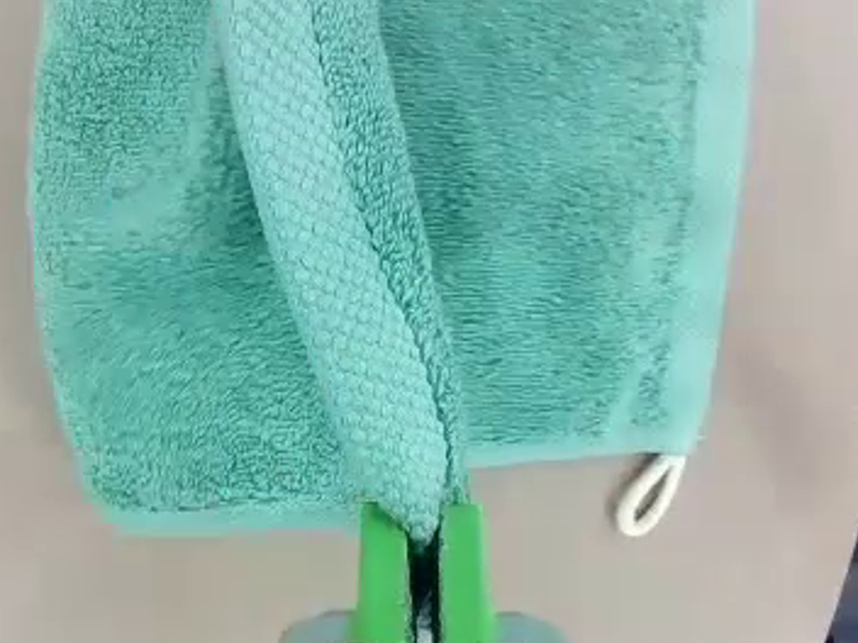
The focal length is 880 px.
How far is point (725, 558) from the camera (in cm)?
30.4
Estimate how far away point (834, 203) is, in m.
0.269
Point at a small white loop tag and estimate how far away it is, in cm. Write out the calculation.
Location: (647, 493)
Endpoints: (628, 534), (667, 456)
Size in the image = √((667 - 628)² + (534 - 456)²) = 87 px
Physical size ≈ 2.9 cm
Depth = focal length × physical size / size in the image = 880 × 2.9 / 87 = 29.3 cm
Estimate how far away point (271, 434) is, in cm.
22.1
